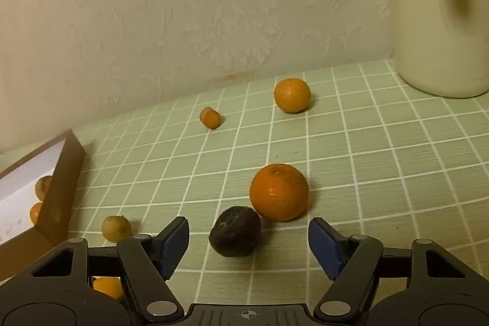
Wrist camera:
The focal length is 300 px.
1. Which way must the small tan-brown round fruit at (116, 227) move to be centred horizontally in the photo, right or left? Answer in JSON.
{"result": "right"}
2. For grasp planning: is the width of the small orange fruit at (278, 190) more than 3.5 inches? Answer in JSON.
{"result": false}
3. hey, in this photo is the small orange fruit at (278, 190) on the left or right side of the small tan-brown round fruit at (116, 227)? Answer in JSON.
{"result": "right"}
